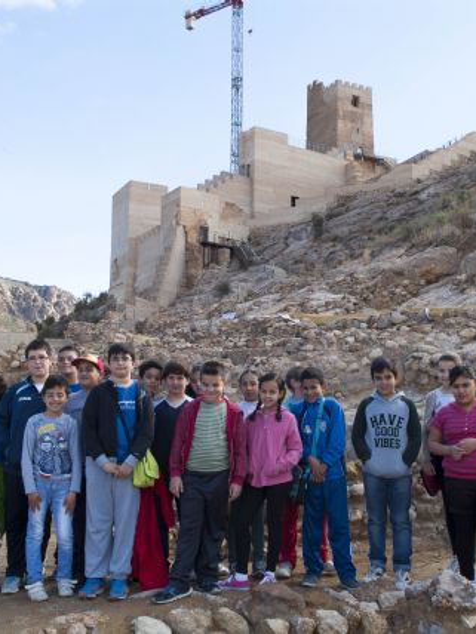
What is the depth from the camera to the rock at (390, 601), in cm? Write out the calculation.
Edge pixels: (376, 601), (405, 596)
True size across the line of sight ≈ 17.3 cm
Apparent size = sqrt((405 - 376)^2 + (601 - 596)^2) = 29 px
Focal length ≈ 740 px
Distance = focal length * true size / apparent size = 740 * 17.3 / 29 = 441.4 cm
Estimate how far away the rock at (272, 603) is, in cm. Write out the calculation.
Edge pixels: (241, 610), (305, 602)
True size across the line of sight ≈ 37.6 cm
Apparent size = sqrt((305 - 241)^2 + (610 - 602)^2) = 64 px
Distance = focal length * true size / apparent size = 740 * 37.6 / 64 = 434.8 cm
